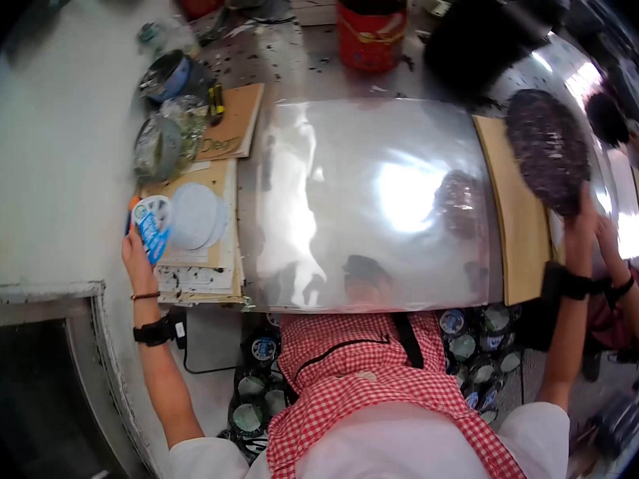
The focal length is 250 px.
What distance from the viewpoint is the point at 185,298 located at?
0.497 meters

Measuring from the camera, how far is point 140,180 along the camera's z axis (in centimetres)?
50.0

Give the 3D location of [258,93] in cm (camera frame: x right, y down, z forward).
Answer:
(-14.8, -35.5, 50.4)

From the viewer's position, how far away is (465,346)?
3.148ft

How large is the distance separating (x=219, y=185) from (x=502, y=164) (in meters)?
0.619

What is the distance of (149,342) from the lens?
286mm

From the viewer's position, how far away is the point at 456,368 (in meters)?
0.891

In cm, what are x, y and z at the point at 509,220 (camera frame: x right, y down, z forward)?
(39.6, -4.3, 40.0)

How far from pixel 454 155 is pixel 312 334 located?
0.503m

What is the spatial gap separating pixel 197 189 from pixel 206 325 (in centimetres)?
53.6

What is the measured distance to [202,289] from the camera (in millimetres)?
489

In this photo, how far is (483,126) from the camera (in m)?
0.423

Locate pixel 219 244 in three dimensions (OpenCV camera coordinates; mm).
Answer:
(-211, 9, 487)

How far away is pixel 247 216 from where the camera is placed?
49.8cm

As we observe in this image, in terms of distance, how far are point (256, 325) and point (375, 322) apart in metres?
0.775

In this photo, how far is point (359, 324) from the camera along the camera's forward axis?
50.3 cm
